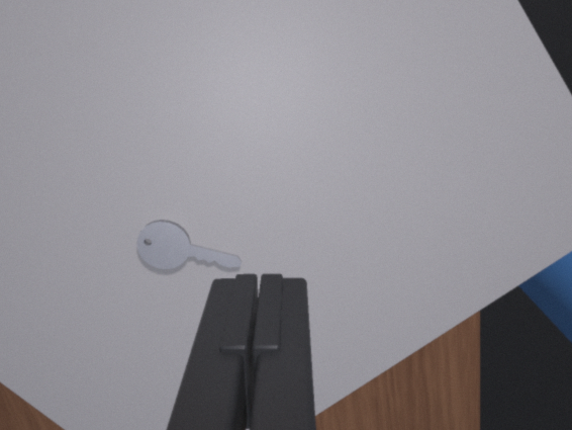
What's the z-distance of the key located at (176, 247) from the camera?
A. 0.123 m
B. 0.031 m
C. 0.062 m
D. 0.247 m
D. 0.247 m
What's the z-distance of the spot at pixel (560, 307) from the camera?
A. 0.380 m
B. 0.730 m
A. 0.380 m
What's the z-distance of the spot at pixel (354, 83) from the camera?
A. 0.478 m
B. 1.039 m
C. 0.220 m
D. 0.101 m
C. 0.220 m
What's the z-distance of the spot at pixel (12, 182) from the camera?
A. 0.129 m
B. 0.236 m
B. 0.236 m
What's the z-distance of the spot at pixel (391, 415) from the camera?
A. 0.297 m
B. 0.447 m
A. 0.297 m
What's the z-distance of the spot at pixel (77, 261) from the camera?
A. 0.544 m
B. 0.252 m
B. 0.252 m
